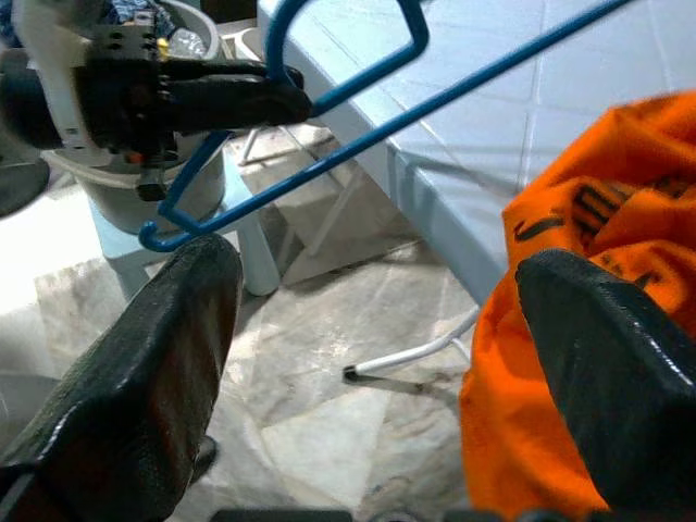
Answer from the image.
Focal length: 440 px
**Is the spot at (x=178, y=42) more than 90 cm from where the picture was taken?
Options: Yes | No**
No

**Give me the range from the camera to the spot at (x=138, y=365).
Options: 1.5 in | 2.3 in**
2.3 in

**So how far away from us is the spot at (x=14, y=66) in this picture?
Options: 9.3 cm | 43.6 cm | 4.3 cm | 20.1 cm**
20.1 cm

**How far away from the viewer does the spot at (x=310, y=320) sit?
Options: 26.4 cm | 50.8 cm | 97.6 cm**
97.6 cm

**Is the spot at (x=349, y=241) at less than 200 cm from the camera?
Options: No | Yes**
Yes

